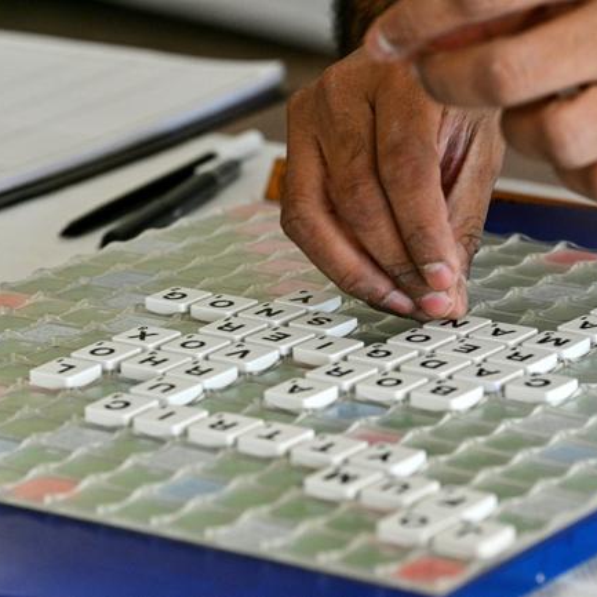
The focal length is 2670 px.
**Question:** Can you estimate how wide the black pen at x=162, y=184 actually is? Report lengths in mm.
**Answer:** I'd say 8mm.

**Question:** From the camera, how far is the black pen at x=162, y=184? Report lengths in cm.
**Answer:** Roughly 126.3cm from the viewpoint.

